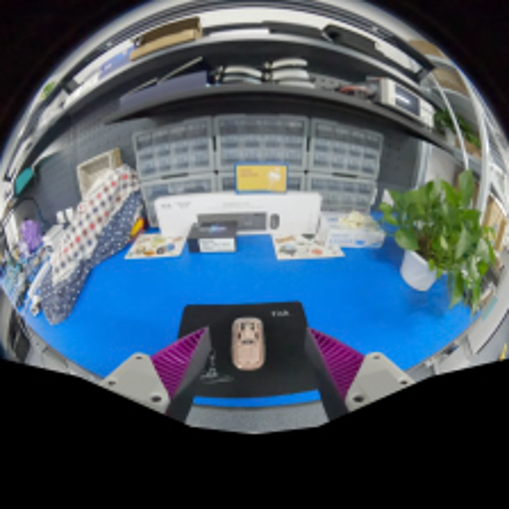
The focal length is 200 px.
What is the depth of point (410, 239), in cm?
37.8
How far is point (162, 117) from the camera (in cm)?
59.3
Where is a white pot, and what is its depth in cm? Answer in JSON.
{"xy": [416, 271], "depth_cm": 40.8}
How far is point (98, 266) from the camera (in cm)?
53.3
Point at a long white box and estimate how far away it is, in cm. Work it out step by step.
Location: (289, 212)
Edge pixels: (238, 193), (239, 232)
Size in the image = sqrt((239 - 238)**2 + (232 - 193)**2) = 39 px
Real size ~ 12.7 cm
Depth = focal length * real size / size in the image = 200 * 12.7 / 39 = 65.1 cm
